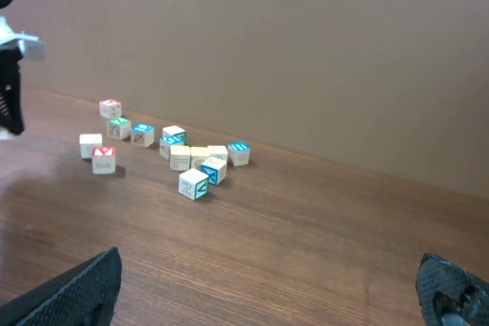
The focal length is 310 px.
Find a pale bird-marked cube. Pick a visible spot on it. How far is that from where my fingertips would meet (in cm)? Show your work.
Where the fingertips would meet: at (268, 267), depth ≈ 9.5 cm
Pale bird-marked cube: at (193, 182), depth ≈ 42.0 cm
Forward = object depth - fingertip depth = 42.0 - 9.5 = 32.5 cm
Right of the fingertips ≈ -10.4 cm
Down from the fingertips ≈ 0.3 cm
Distance = √(forward² + right² + down²) = √(32.5² + (-10.4)² + 0.3²) = 34.1 cm
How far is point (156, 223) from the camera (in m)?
0.376
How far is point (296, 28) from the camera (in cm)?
55.4
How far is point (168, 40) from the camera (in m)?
0.609
